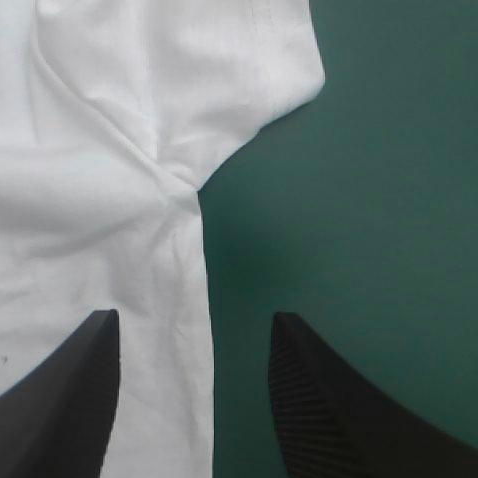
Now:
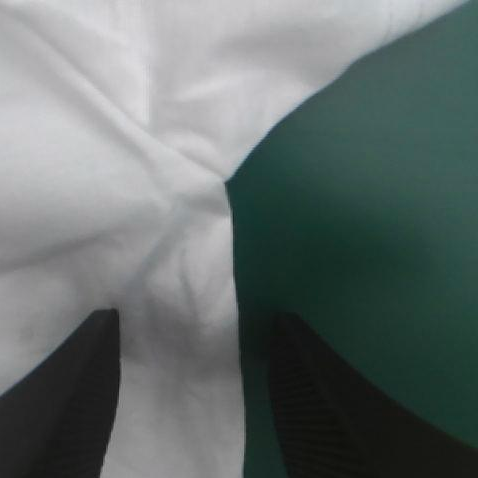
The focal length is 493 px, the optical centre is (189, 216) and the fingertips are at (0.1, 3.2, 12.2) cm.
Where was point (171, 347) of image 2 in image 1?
[166, 300]
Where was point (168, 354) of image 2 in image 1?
[164, 305]
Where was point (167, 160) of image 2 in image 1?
[166, 177]
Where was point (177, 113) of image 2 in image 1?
[171, 152]
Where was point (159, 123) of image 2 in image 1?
[162, 158]
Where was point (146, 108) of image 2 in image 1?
[155, 150]
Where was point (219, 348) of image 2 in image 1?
[196, 298]
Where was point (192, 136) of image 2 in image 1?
[179, 164]
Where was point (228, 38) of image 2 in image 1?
[197, 114]
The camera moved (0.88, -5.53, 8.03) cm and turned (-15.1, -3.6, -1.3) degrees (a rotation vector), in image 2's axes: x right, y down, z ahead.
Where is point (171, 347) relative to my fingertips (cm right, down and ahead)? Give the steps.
Match in image 1: (166, 300)
Lens distortion: small
With the camera's turn undone = (166, 300) rotated by (15.1, 3.6, 1.3) degrees = (197, 169)
Disparity in y = 169 − 347 = -178 px
Pixels from centre = 169 − 216 = -47 px
Depth = (focal length × move down − pixels from centre × move ahead) ÷ disparity = (493 × (-5.53) − (-47) × 8.03) ÷ (-178) = (-2726.29 − (-377.41)) ÷ (-178) = -2348.88 ÷ (-178) = 13.2 cm
Right of the camera = (x − centre x) × depth ÷ focal length = (171 − 189) × 13.2 ÷ 493 = -0.5 cm
Down from the camera = (y − centre y) × depth ÷ focal length = (347 − 216) × 13.2 ÷ 493 = 3.5 cm
From the fingertips = (right, down, depth) − fingertips = (-0.5, 3.5, 13.2) − (0.1, 3.2, 12.2) = (-0.6, 0.3, 1.0) cm
Between the fingers? maybe
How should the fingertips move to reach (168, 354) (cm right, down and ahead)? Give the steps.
Match in image 1: (164, 305)
Lens distortion: small
With the camera's turn undone = (164, 305) rotated by (15.1, 3.6, 1.3) degrees = (195, 174)
Disparity in y = 174 − 354 = -180 px
Pixels from centre = 174 − 216 = -42 px
Depth = (focal length × move down − pixels from centre × move ahead) ÷ disparity = (493 × (-5.53) − (-42) × 8.03) ÷ (-180) = (-2726.29 − (-337.26)) ÷ (-180) = -2389.03 ÷ (-180) = 13.3 cm
Right of the camera = (x − centre x) × depth ÷ focal length = (168 − 189) × 13.3 ÷ 493 = -0.6 cm
Down from the camera = (y − centre y) × depth ÷ focal length = (354 − 216) × 13.3 ÷ 493 = 3.7 cm
From the fingertips = (right, down, depth) − fingertips = (-0.6, 3.7, 13.3) − (0.1, 3.2, 12.2) = (-0.7, 0.5, 1.1) cm
Between the fingers? maybe
